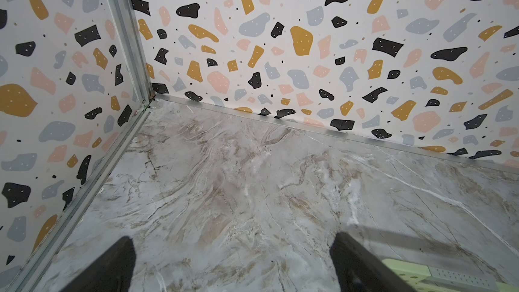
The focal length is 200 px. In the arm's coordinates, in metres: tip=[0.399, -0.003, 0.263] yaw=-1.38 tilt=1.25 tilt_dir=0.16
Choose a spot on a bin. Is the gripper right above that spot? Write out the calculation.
Bin: at (449, 278)
Going straight down, the gripper lands: below the image
Gap right in the image ≈ 0.281 m
Gap up in the image ≈ 0.021 m
Image right, in the arm's axes = (cos(yaw), sin(yaw)) = (cos(-1.38), sin(-1.38)) = (0.190, -0.982)
Image up, in the arm's axes = (-sin(yaw), cos(yaw)) = (0.982, 0.190)
Move = gap right × image right + gap up × image up = 0.281 × (0.190, -0.982) + 0.021 × (0.982, 0.190) = (0.074, -0.272) m
Goal = tip + move = (0.399, -0.003) + (0.074, -0.272) = (0.473, -0.275) m
Distance to move = √(0.074² + (-0.272)²) = 0.282 m
Lined up (within 0.02 m)? 0.282 ≥ 0.02, so no
